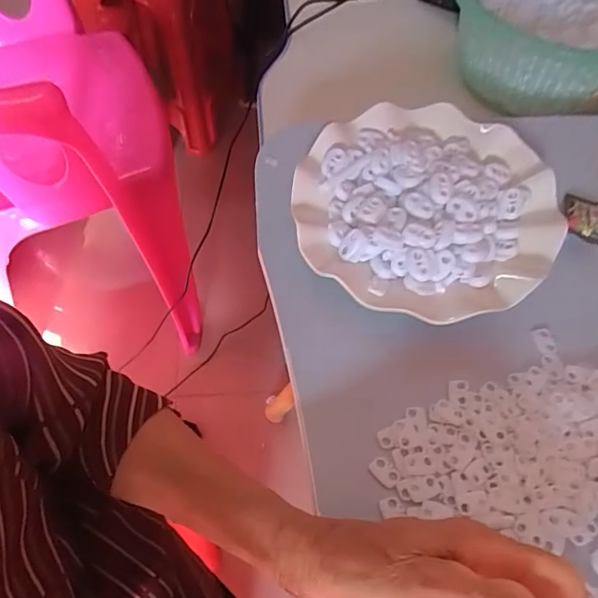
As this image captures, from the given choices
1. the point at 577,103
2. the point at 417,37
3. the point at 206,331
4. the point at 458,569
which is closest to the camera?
the point at 458,569

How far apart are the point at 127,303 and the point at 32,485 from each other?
3.674ft

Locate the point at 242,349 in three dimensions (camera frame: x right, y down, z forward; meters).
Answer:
(-0.139, 0.129, 1.177)

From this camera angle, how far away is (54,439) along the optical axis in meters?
0.276

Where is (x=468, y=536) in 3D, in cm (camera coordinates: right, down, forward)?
(7.4, 10.6, 21.0)

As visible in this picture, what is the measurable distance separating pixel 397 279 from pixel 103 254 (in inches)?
45.30

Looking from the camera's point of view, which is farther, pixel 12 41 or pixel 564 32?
pixel 12 41

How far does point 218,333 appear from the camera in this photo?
4.222 ft

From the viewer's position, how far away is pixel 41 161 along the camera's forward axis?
2.595 ft

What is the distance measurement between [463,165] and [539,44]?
0.183m

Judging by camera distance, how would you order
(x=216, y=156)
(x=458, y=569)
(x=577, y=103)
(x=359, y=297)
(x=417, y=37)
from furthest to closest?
(x=216, y=156) → (x=417, y=37) → (x=577, y=103) → (x=359, y=297) → (x=458, y=569)

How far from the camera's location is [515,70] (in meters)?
0.507

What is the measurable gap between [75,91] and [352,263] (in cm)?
95.0

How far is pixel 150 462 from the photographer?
27.4 centimetres

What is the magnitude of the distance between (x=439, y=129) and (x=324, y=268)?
0.508ft

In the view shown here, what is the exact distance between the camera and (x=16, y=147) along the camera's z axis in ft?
2.539

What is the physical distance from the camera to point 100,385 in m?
0.305

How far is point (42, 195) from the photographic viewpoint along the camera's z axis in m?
0.745

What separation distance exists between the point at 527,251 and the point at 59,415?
1.040 feet

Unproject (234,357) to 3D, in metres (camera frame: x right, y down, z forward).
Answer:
(-0.162, 0.152, 1.195)

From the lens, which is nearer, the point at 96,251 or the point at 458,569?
the point at 458,569

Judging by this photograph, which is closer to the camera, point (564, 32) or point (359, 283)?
point (359, 283)

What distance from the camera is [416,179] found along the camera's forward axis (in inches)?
14.35
